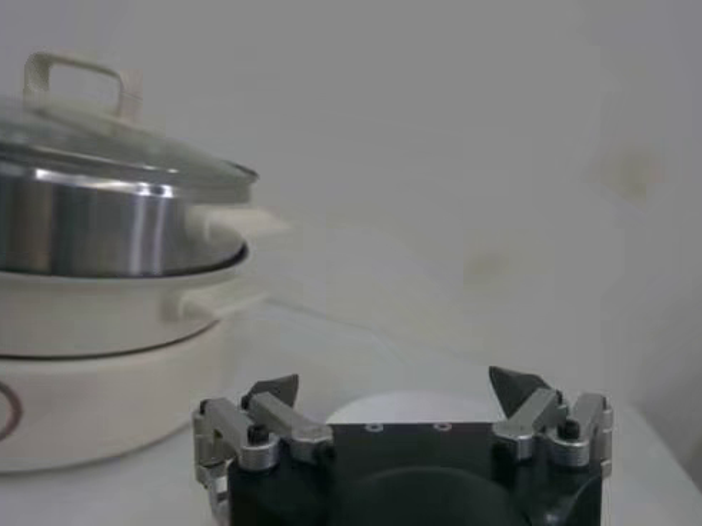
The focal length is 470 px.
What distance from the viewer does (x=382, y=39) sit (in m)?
0.68

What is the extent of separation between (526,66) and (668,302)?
386 mm

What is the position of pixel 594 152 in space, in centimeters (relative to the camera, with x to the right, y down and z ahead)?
(33.5, -15.2, 63.1)

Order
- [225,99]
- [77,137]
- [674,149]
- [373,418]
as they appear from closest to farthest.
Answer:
[77,137]
[373,418]
[674,149]
[225,99]

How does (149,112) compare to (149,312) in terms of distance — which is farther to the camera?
(149,112)

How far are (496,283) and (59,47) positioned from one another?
0.79m

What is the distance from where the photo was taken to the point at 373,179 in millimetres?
710

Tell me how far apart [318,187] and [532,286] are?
355mm

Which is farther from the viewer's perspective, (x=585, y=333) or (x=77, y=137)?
(x=585, y=333)

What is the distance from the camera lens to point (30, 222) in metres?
0.28

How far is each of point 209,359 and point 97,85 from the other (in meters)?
0.60

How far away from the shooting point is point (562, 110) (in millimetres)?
632

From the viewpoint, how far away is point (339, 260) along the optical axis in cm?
74.1

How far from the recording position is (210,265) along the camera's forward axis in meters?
0.37

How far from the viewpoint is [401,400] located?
0.49m

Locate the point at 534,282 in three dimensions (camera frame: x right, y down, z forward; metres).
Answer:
(0.269, 0.028, 0.678)

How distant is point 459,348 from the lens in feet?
2.35

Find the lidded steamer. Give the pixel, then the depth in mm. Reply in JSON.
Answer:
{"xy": [57, 215], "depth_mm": 282}
